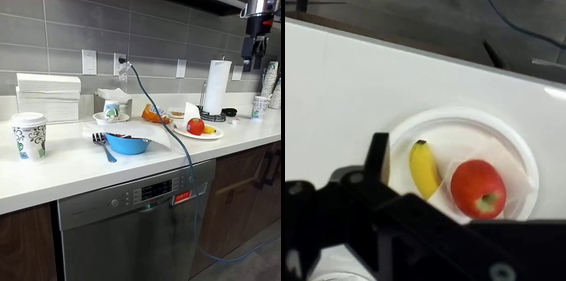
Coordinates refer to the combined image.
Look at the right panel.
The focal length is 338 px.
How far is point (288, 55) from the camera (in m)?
0.453
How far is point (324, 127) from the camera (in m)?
0.480
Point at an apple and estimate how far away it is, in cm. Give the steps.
Location: (475, 187)
Opposite edges: (450, 189), (506, 189)
Apparent size = 506 - 450 = 56 px
Real size ≈ 6.9 cm
Depth = focal length · real size / apparent size = 338 · 6.9 / 56 = 41.6 cm
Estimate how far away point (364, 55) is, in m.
0.442
